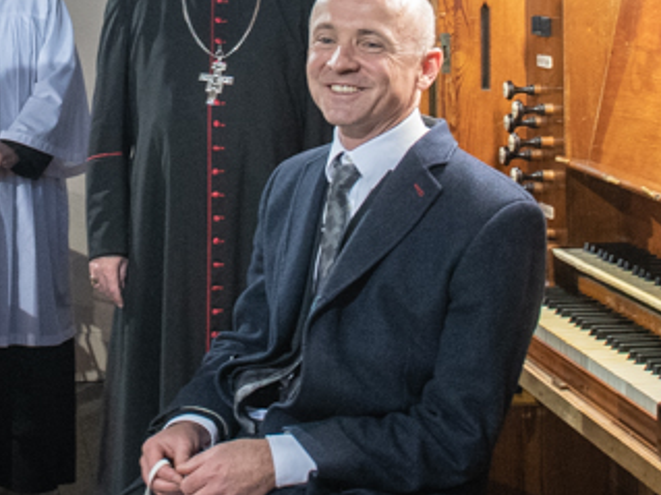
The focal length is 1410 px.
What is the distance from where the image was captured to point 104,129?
10.2 ft

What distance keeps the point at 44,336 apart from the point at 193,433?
163 cm

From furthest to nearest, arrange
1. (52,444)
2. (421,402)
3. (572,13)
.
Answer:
1. (52,444)
2. (572,13)
3. (421,402)

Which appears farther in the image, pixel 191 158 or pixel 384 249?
pixel 191 158

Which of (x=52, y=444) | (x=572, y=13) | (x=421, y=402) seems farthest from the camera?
(x=52, y=444)

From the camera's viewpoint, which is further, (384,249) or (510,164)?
(510,164)

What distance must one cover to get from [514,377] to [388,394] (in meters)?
0.17

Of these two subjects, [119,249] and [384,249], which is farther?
[119,249]

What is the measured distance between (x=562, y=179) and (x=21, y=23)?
1.58m

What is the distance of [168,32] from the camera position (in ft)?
10.1

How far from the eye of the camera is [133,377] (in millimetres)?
3077

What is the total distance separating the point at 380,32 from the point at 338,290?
38 centimetres

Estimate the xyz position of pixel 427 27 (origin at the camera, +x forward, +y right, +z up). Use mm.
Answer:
(2068, 140, 320)

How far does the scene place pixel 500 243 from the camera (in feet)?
6.08

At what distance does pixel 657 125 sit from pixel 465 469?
964mm

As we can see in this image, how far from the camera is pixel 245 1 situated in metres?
3.08

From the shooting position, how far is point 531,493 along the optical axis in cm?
280

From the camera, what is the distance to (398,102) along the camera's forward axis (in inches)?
80.9

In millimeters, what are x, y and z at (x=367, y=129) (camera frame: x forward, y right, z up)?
(2074, 53, 173)

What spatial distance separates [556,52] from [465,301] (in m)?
1.08

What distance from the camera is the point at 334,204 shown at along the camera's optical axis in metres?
2.09

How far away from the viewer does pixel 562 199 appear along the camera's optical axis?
283 cm

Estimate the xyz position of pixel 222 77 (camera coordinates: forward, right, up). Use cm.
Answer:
(304, -23, 37)
